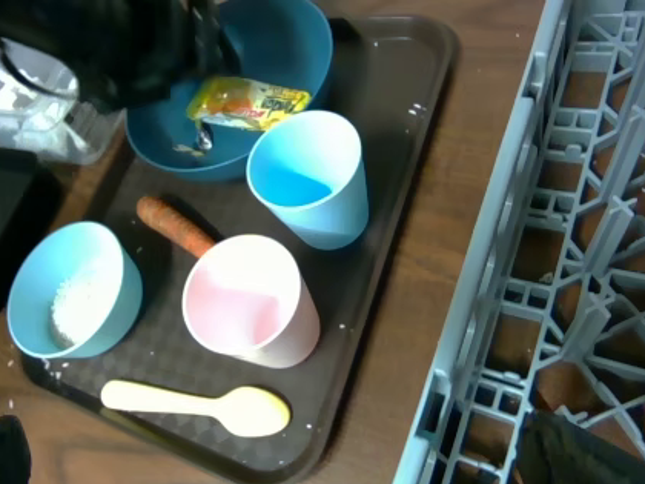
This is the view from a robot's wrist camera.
**Would turning the camera to the right make the bowl seen at (82, 248) drift toward the edge of the frame?
A: no B: yes**
B

**Turning the photo upside down by spinning it 180 degrees, on which side would the bowl seen at (82, 248) appear, right or left?
A: left B: right**
B

